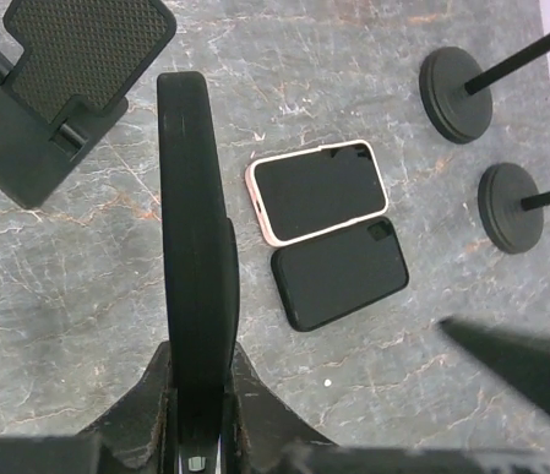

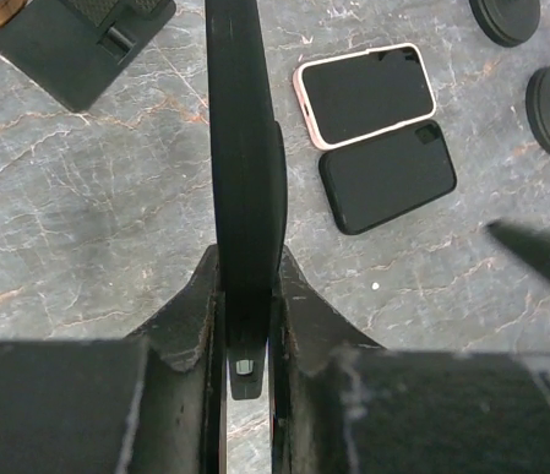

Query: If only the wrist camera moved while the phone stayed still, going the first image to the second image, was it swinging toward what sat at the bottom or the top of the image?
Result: the bottom
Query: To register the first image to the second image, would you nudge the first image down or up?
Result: up
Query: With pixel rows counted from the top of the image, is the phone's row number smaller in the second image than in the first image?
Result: yes
